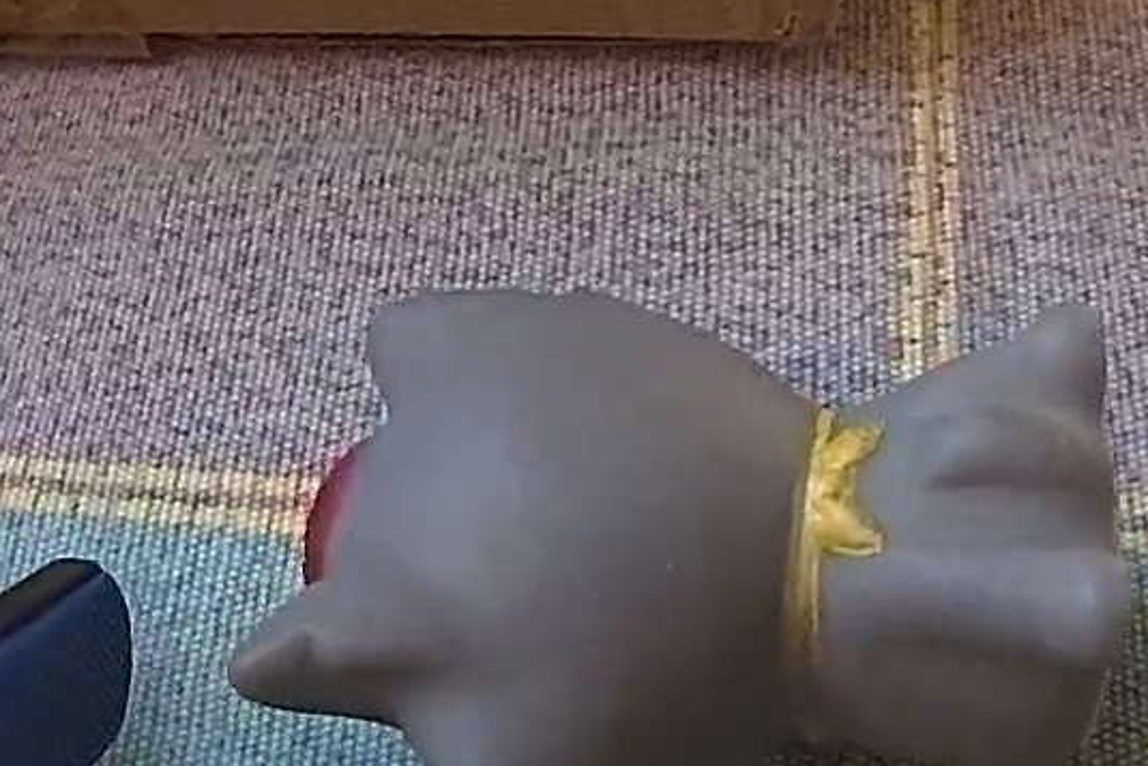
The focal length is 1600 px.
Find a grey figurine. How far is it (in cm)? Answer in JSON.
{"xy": [599, 561], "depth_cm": 11.9}
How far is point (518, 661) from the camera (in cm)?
11.8
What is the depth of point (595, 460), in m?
0.122
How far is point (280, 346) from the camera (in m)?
0.194
